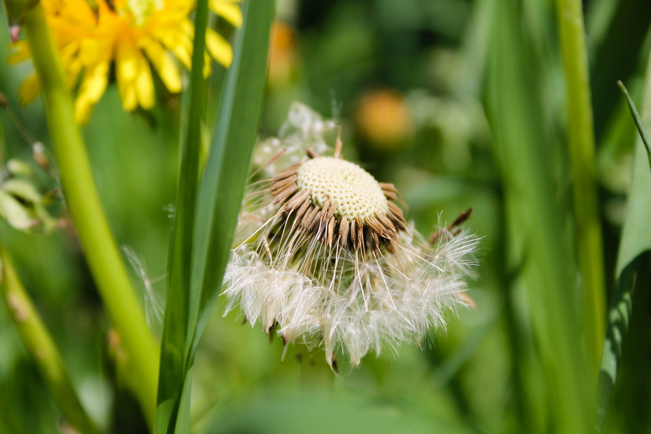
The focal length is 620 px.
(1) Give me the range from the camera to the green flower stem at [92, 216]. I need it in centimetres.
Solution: Estimated at 8.0 centimetres.
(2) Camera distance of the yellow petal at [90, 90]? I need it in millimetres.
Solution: It's 89 millimetres away.
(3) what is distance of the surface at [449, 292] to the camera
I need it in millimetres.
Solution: 82 millimetres from the camera.
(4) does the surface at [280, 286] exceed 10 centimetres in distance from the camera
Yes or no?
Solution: no
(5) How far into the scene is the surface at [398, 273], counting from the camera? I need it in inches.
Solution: Roughly 3.4 inches from the viewpoint.
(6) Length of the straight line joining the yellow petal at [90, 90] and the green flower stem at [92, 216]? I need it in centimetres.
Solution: Approximately 2.0 centimetres.
